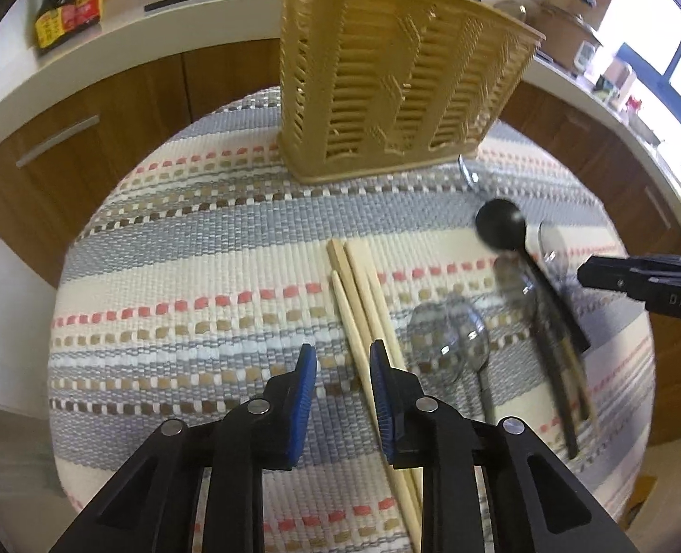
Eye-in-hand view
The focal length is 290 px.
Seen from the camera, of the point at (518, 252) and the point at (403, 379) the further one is the point at (518, 252).
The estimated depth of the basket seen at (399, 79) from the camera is 0.133 metres.
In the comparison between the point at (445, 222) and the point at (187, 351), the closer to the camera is the point at (187, 351).
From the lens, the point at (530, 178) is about 0.245 metres away.
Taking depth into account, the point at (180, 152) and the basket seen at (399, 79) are 0.176 metres apart.
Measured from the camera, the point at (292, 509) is 0.105 metres away.
